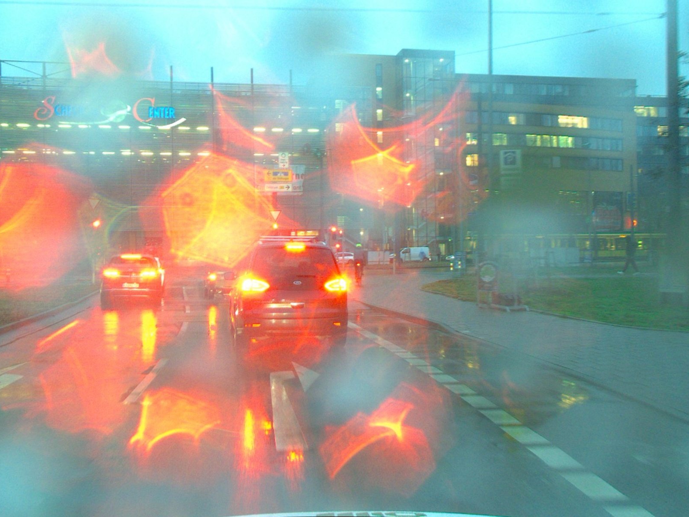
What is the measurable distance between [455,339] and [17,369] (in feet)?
34.8

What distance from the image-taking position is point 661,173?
14.1 m

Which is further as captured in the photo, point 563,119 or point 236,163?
point 236,163

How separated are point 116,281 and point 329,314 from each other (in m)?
13.4

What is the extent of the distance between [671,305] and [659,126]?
419cm

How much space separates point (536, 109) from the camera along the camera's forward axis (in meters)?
16.7

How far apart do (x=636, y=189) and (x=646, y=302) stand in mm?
3673

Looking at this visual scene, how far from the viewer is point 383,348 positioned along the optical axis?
1067 centimetres

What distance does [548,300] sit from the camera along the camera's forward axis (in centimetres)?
1969

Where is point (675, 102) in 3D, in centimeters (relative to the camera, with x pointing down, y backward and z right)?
(-306, -1442, 683)

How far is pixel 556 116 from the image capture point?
16.7 m

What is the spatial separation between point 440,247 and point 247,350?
7990 mm

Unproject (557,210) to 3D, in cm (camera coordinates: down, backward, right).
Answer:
(-111, -1690, 517)

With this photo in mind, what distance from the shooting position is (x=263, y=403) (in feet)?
33.9

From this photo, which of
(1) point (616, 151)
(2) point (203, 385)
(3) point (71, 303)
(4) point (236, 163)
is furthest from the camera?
(4) point (236, 163)

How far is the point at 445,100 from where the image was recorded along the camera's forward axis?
55.7 feet

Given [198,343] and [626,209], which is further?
[626,209]

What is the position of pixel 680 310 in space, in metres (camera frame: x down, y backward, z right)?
(1.14, -16.12, 7.73)

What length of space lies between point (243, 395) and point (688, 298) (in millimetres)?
13851

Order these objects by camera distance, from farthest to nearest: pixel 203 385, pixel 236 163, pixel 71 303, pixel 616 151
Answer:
pixel 236 163
pixel 71 303
pixel 616 151
pixel 203 385

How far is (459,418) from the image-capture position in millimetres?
16992

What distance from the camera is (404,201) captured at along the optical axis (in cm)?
1749

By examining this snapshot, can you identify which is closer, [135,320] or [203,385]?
[203,385]
